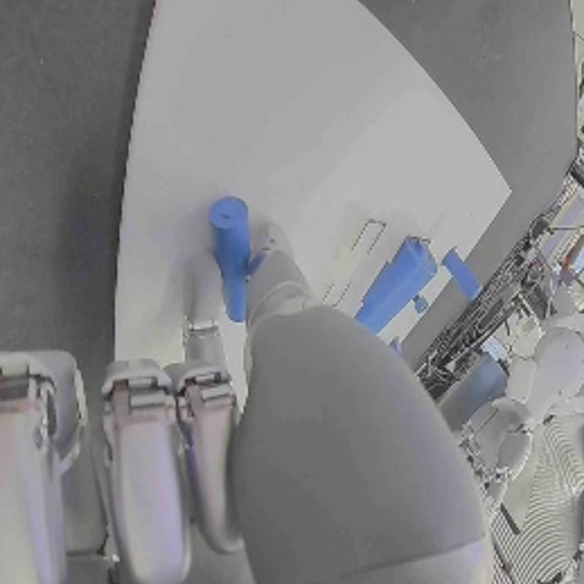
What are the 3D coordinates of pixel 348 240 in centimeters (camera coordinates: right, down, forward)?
(3.3, -2.4, 17.5)

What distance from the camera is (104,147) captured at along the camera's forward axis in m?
0.082

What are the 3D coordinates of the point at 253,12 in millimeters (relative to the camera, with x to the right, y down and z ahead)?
(-10, -67, 77)

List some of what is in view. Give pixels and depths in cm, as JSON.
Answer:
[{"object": "board", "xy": [264, 57], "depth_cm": 8.8}]

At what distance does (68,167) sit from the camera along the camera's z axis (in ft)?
0.254

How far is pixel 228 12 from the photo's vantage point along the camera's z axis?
0.073 meters

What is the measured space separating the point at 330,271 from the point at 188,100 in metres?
0.117

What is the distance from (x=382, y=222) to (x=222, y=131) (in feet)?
0.386

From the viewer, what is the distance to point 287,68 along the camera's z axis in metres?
0.094

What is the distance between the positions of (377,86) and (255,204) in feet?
0.220

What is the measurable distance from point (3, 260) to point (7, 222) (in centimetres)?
1.3

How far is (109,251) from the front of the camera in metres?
0.103

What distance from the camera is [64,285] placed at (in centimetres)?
9.7

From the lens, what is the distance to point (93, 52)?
0.064 m

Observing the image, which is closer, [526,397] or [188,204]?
[188,204]

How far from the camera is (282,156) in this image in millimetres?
117

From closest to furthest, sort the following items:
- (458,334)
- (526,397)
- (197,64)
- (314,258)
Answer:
1. (197,64)
2. (314,258)
3. (526,397)
4. (458,334)

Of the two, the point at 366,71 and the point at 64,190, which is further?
the point at 366,71
